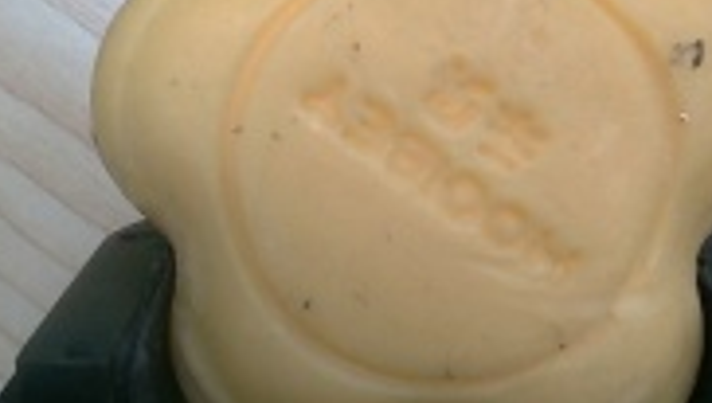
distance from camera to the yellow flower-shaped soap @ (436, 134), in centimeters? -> Looking through the camera, the yellow flower-shaped soap @ (436, 134) is about 5.9 cm away.
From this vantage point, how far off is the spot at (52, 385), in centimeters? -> Looking through the camera, the spot at (52, 385) is about 6.4 cm away.
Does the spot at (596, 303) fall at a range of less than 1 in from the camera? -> no
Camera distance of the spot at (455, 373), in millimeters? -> The distance from the camera to the spot at (455, 373) is 61 mm.
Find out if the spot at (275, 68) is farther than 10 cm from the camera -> no
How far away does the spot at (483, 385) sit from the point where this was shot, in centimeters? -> In camera coordinates, the spot at (483, 385) has a depth of 6.2 cm.
